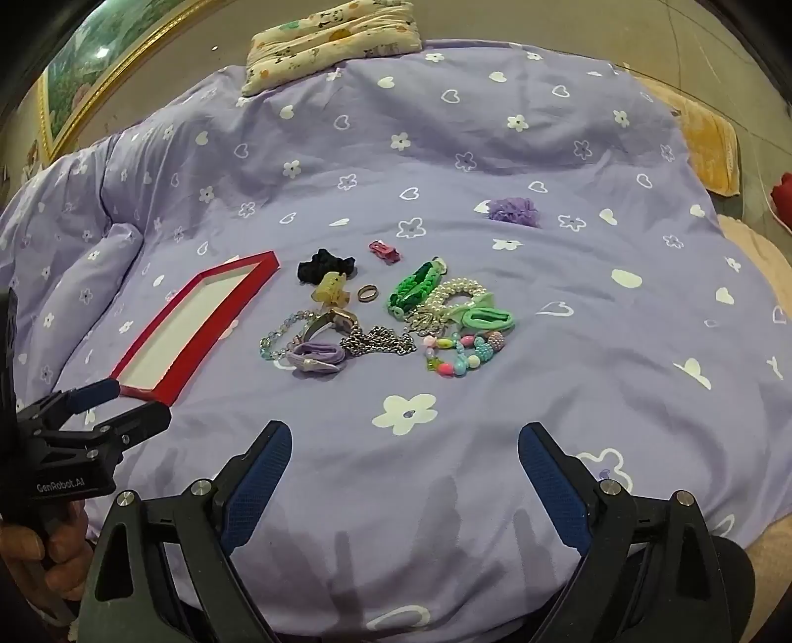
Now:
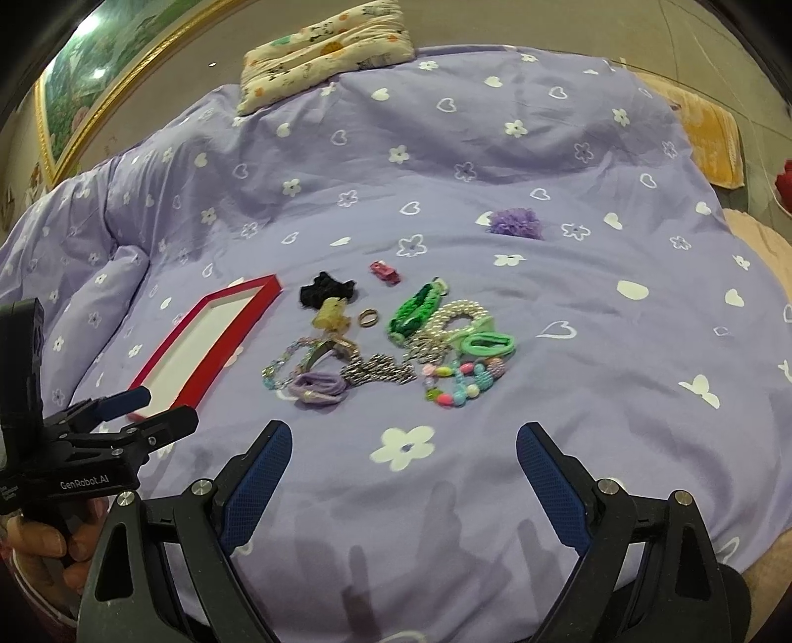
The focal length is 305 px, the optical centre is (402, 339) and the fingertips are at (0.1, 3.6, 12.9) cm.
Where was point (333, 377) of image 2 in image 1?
[332, 347]
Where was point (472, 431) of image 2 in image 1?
[474, 399]
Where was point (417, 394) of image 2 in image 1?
[418, 364]
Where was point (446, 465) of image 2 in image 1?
[448, 431]
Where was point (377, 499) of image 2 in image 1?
[379, 463]
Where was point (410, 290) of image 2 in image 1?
[409, 268]
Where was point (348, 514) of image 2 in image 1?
[348, 480]
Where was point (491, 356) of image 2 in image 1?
[491, 330]
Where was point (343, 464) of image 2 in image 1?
[343, 431]
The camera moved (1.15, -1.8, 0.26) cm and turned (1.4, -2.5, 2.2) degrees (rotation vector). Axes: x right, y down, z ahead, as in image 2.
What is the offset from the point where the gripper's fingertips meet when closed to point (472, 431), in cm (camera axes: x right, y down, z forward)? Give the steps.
Same point in image 1: (474, 399)
Lens distortion: too large to triangulate
Depth by eye ≈ 18.6 cm
Right of the camera ≈ 4.5 cm
Down from the camera ≈ 5.9 cm
From the fingertips = (right, down, depth) − fingertips = (4.5, 5.9, 18.6) − (0.1, 3.6, 12.9) = (4.4, 2.3, 5.7) cm
Between the fingers? no
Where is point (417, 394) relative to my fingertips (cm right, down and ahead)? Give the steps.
Same point in image 1: (418, 364)
Lens distortion: too large to triangulate
Depth by eye ≈ 23.4 cm
Right of the camera = (x − centre x) × depth / focal length = (417 − 402) × 23.4 / 305 = 1.2 cm
Down from the camera = (y − centre y) × depth / focal length = (394 − 339) × 23.4 / 305 = 4.2 cm
From the fingertips = (right, down, depth) − fingertips = (1.2, 4.2, 23.4) − (0.1, 3.6, 12.9) = (1.1, 0.6, 10.5) cm
Between the fingers? no
